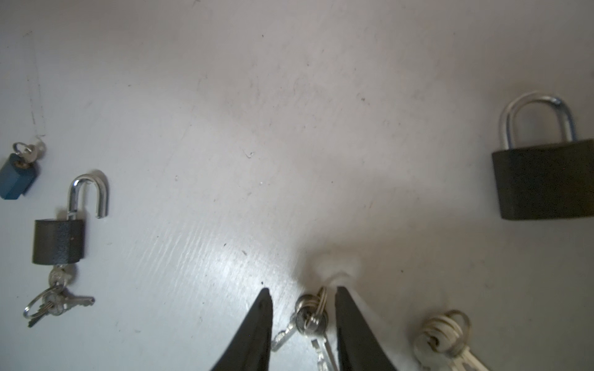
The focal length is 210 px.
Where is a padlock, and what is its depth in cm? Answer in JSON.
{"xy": [545, 174], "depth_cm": 8.5}
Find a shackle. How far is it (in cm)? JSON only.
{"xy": [533, 97], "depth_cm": 9.5}
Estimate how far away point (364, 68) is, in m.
0.114
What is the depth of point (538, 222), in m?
0.093
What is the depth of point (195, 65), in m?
0.138
